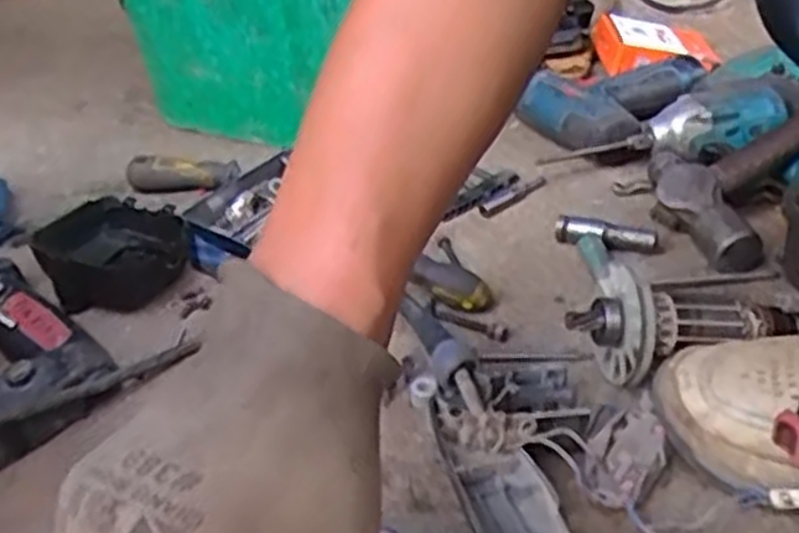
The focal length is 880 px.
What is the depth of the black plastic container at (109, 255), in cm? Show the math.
Edges: (31, 250), (190, 250)
True size ~ 12.8 cm
Apparent size = 190 - 31 = 159 px
Distance = focal length * true size / apparent size = 880 * 12.8 / 159 = 70.8 cm
